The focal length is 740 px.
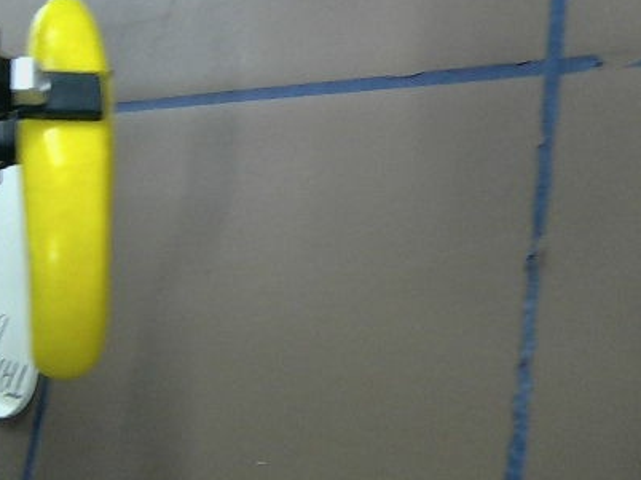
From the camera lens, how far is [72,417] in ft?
1.97

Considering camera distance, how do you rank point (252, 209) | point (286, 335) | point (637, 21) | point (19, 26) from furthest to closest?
1. point (19, 26)
2. point (252, 209)
3. point (286, 335)
4. point (637, 21)

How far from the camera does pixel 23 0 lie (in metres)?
0.76

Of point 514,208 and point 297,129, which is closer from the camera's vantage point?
point 514,208

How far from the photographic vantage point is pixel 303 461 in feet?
1.59

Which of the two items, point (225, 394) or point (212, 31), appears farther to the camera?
point (212, 31)

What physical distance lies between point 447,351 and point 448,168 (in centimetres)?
11.3

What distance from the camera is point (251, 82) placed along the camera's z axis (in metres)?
0.57

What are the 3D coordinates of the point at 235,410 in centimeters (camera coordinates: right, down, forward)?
(-6.0, 11.9, 51.9)

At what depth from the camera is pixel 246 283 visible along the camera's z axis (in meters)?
0.53

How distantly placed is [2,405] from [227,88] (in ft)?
1.13

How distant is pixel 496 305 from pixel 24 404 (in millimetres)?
415

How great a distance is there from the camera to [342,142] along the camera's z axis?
1.686 ft

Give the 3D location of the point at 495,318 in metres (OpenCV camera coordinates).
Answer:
(0.100, 0.045, 0.437)

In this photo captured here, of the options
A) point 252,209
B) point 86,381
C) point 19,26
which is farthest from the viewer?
point 19,26

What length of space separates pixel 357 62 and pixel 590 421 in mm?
273

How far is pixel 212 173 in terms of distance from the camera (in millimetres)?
571

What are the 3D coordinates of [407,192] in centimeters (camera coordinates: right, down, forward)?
(5.6, -3.1, 48.1)

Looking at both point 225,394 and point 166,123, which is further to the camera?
point 166,123

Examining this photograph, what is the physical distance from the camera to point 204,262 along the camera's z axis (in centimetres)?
55.9

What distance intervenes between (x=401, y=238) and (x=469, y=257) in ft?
0.15

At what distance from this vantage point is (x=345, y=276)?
49.3 cm

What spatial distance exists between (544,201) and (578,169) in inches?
1.00
